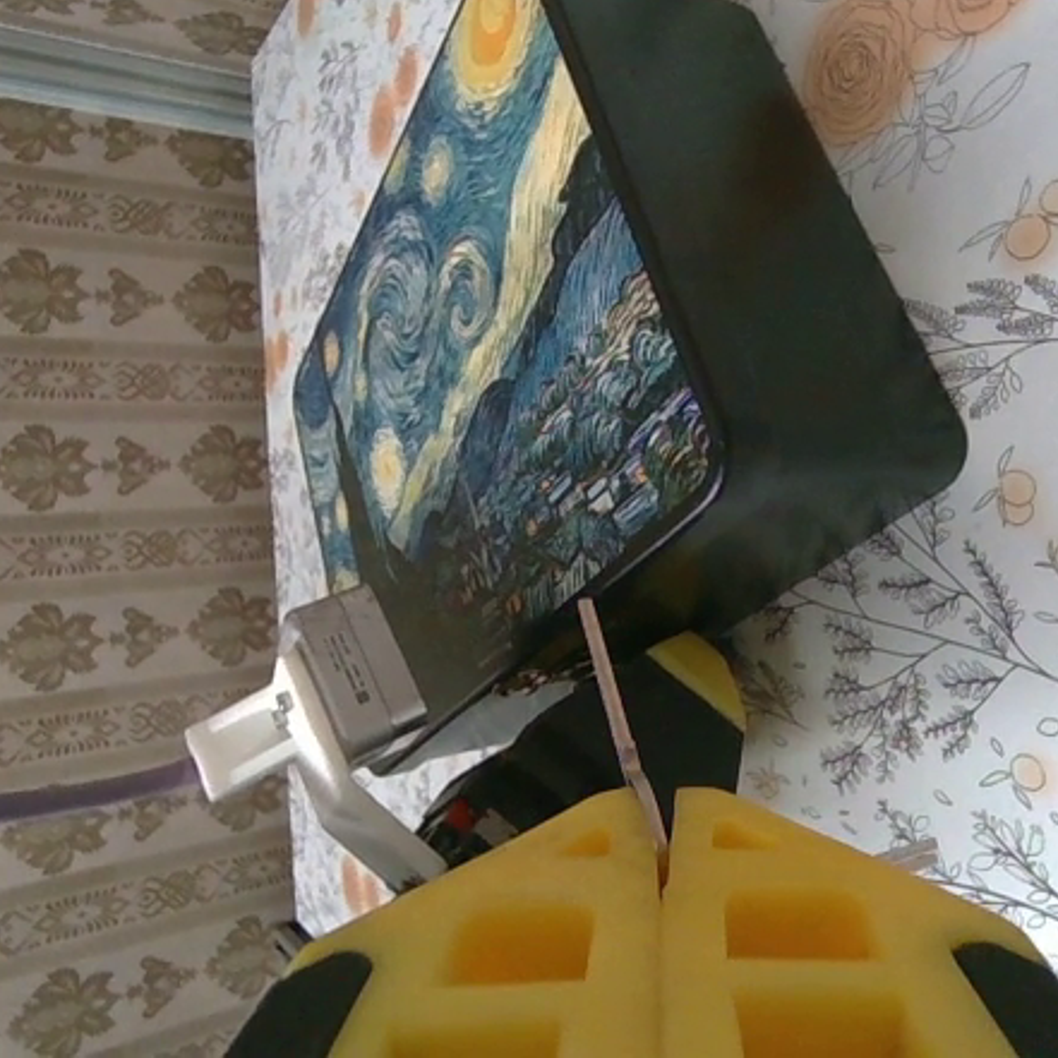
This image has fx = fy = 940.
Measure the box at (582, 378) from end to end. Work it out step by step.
True size ≈ 19.0 cm
Endpoints: (427, 74), (711, 630)
Apparent size = √((711 - 427)² + (630 - 74)²) = 624 px
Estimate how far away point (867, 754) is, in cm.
26.9
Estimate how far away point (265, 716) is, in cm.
24.8
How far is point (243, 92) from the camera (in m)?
0.819
